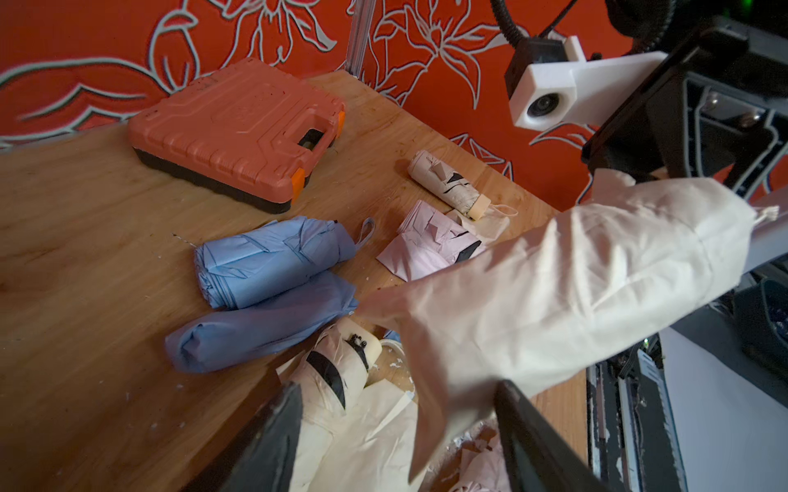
The blue umbrella located at 225,339 lies roughly 7.0 inches from the fingertips.
